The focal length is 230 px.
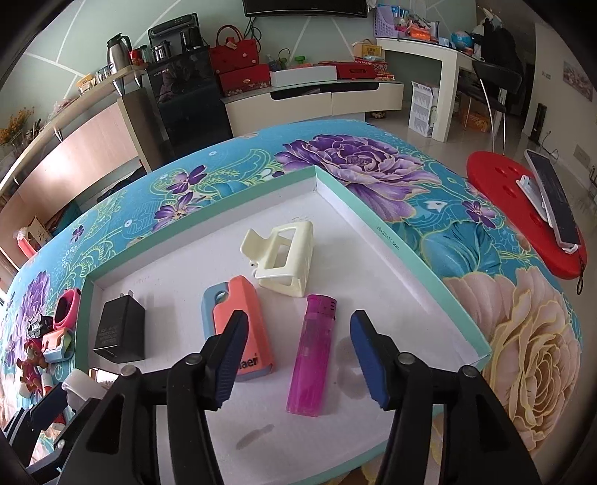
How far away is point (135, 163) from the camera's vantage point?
1.145 meters

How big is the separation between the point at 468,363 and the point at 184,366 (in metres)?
0.166

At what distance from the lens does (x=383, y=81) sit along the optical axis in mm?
1198

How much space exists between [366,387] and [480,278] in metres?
0.130

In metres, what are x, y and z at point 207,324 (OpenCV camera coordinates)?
(-0.061, 0.046, 0.141)

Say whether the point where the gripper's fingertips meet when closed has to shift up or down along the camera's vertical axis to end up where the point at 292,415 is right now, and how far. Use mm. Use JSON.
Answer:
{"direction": "down", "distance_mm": 60}

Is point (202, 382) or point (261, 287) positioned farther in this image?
point (261, 287)

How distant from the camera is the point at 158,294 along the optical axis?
0.184m

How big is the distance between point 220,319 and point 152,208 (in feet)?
0.751

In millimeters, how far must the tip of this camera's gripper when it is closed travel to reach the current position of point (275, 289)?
39

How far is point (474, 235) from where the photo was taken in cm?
17.7

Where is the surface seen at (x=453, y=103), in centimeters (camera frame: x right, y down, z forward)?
(105.8, -104.3, 101.5)

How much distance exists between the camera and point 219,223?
0.220 m

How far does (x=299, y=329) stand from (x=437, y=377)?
3.95 inches

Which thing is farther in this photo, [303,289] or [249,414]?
[303,289]

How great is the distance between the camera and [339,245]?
0.633 feet

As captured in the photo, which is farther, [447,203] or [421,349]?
[447,203]

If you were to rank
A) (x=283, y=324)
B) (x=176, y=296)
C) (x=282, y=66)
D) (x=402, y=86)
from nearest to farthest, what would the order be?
(x=283, y=324), (x=176, y=296), (x=282, y=66), (x=402, y=86)

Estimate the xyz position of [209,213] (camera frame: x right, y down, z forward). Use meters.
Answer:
(-0.086, -0.043, 0.210)

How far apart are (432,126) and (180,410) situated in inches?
71.25

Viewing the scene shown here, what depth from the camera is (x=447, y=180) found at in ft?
0.780

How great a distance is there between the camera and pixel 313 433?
4.21 inches

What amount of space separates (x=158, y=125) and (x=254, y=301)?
151.3 cm

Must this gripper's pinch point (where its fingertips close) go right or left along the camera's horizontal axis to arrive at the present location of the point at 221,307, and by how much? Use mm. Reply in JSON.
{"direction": "left", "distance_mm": 52}

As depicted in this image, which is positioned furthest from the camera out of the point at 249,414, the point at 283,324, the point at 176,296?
the point at 176,296

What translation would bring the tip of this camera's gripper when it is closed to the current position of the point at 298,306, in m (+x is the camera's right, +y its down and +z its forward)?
(0.000, -0.001, 0.033)

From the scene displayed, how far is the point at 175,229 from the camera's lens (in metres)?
0.203
